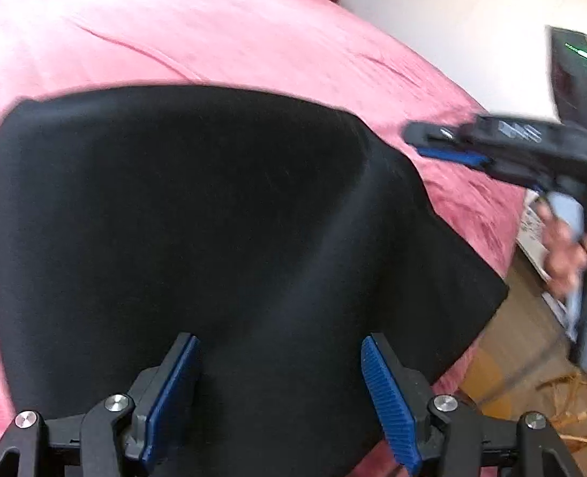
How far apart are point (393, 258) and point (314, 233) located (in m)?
0.053

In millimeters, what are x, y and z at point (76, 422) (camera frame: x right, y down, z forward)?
(-57, 48, 64)

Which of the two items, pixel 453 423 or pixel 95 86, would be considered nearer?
pixel 453 423

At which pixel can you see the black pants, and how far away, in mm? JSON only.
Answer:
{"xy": [192, 218], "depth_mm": 153}

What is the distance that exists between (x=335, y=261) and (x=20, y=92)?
32.0 cm

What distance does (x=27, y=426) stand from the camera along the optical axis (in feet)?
0.170

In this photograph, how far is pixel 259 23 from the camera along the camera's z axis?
20.89 inches

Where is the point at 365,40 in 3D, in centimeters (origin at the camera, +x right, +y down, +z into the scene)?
(20.2, -54.7, 78.9)

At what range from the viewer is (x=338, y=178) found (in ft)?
0.658

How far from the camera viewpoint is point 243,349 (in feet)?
0.472

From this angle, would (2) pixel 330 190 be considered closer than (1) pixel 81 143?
No

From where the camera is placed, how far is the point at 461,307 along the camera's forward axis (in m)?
0.207

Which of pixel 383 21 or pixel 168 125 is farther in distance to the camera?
pixel 383 21

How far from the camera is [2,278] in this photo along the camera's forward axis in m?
0.102

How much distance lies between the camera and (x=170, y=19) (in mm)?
412

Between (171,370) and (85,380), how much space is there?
0.159 ft

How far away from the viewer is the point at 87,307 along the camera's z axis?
11.5cm

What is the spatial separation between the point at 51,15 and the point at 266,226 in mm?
506
